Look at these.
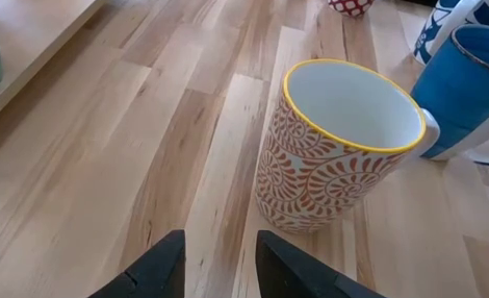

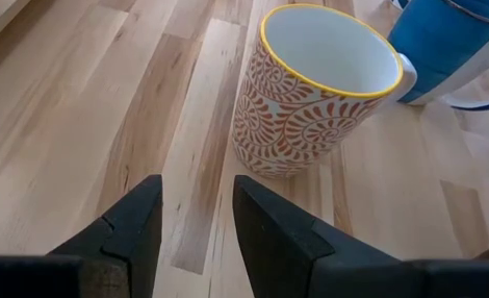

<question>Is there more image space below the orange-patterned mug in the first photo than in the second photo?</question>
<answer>no</answer>
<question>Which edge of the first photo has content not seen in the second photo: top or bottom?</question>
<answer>top</answer>
